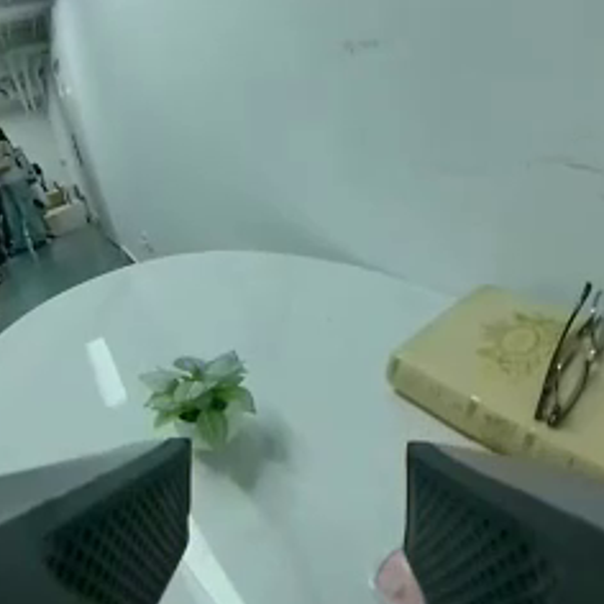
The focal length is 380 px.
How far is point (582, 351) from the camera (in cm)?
25.5
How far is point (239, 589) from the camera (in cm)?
19.8
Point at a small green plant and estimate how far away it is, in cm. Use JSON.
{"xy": [203, 395], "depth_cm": 27.5}
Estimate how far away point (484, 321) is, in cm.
32.2
